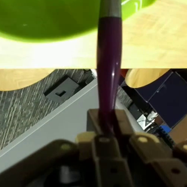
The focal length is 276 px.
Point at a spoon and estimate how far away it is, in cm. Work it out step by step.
Location: (110, 50)
Edges: (97, 48), (121, 49)
Apparent span = √((121 − 97)² + (49 − 48)²) = 24 px
Actual span ≈ 1.3 cm
Depth = focal length × actual span ÷ apparent span = 276 × 1.3 ÷ 24 = 15.0 cm
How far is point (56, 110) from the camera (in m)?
2.163
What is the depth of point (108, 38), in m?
0.152
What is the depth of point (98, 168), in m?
0.099
